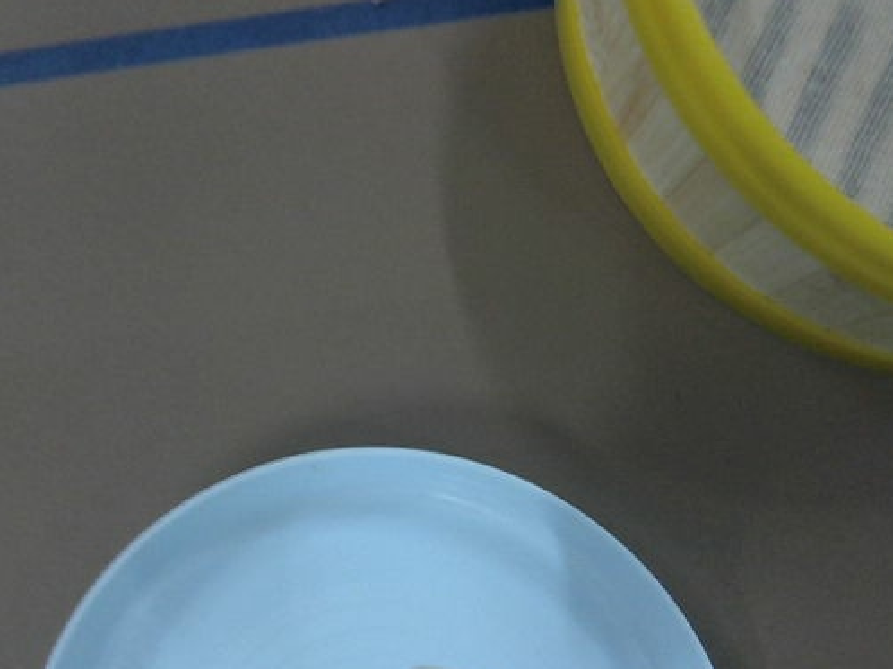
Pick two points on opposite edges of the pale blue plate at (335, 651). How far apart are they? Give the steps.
Actual size: about 16.1 cm
Endpoints: (54, 651), (702, 651)
Apparent size = 702 - 54 = 648 px
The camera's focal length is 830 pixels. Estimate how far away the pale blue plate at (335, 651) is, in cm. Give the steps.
Depth = focal length * actual size / apparent size = 830 * 16.1 / 648 = 20.6 cm
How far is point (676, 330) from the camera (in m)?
0.227
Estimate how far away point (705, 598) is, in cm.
22.4
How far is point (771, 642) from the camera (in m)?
0.223
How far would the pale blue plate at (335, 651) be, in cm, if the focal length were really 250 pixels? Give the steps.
Depth = focal length * actual size / apparent size = 250 * 16.1 / 648 = 6.2 cm
